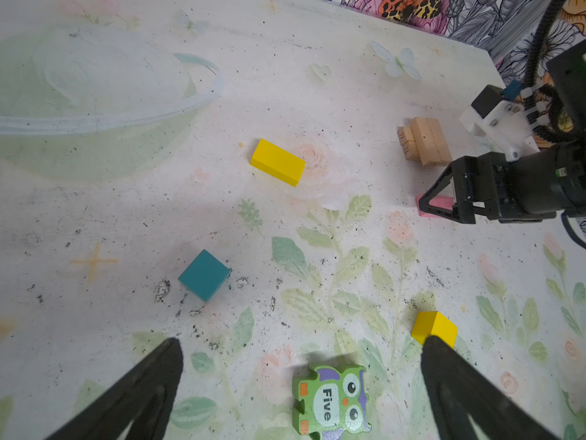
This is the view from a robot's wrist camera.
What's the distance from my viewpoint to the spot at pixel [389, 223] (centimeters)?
It's 32.9 centimeters away.
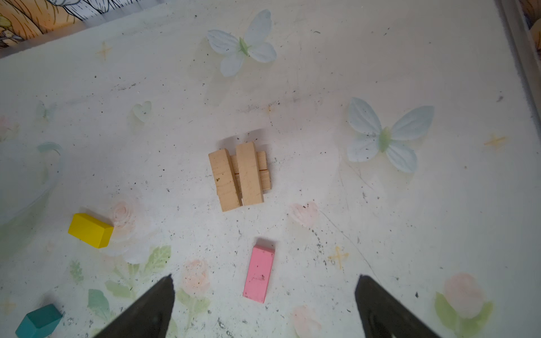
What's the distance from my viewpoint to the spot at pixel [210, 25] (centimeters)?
It's 30.4 centimeters away.
